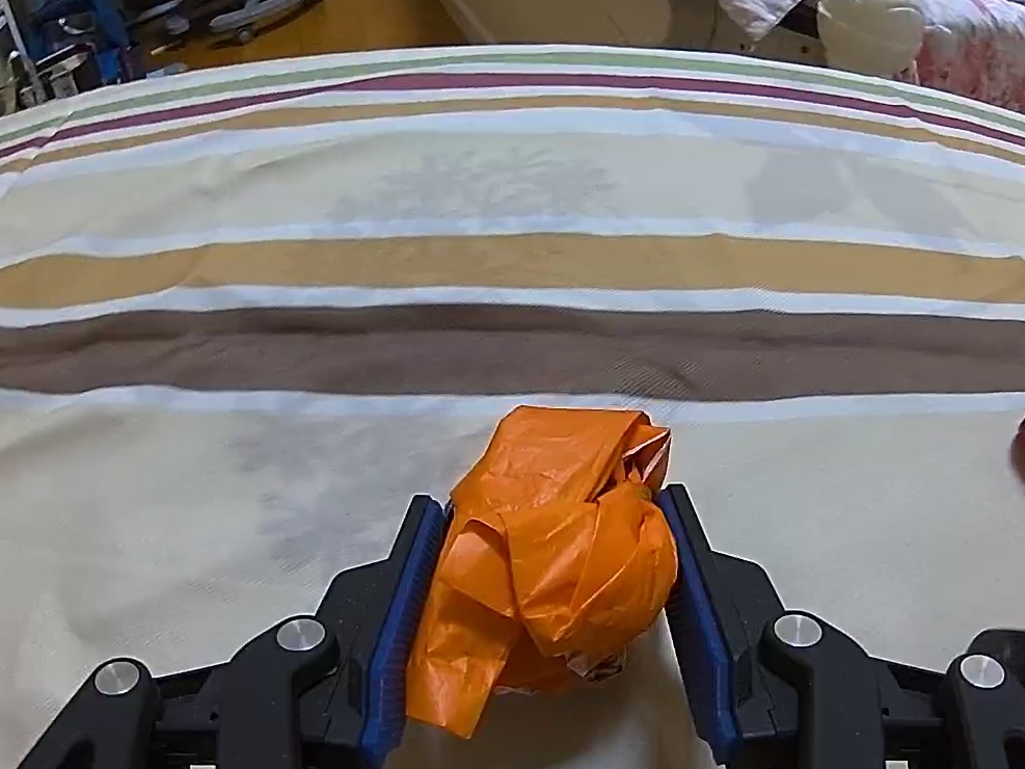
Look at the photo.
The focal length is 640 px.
Of the striped bedcover at (149, 366) and the orange wrapper at (558, 558), the camera is farther from the striped bedcover.
The width across the orange wrapper at (558, 558) works out to 34 millimetres.
